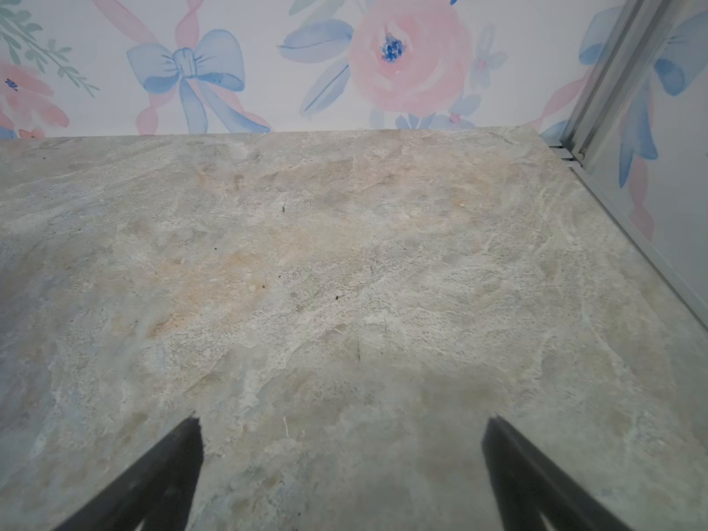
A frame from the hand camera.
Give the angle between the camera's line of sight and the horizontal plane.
48°.

